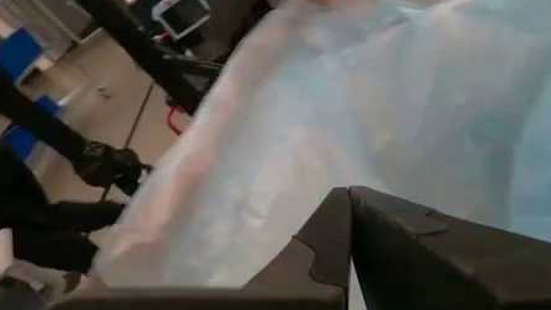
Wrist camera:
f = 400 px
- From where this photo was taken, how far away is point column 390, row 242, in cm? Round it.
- roughly 7cm
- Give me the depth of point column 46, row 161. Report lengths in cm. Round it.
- roughly 409cm
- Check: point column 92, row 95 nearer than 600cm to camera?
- yes
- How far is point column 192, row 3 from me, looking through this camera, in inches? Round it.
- roughly 95in
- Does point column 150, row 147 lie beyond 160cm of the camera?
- yes
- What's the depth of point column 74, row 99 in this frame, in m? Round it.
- roughly 4.49m
